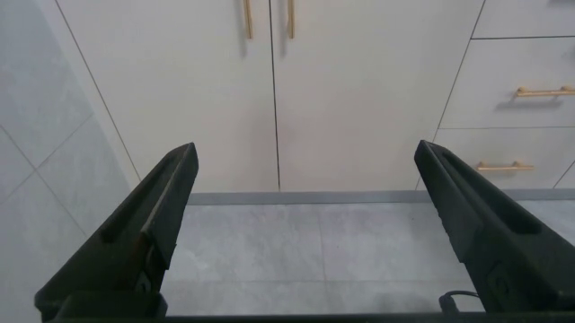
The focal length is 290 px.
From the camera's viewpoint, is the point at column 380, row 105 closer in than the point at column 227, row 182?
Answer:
Yes.
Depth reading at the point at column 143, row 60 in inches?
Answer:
25.2
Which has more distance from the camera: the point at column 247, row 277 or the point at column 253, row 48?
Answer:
point at column 247, row 277
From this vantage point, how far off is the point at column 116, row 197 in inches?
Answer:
33.5
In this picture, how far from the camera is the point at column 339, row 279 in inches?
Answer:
33.2
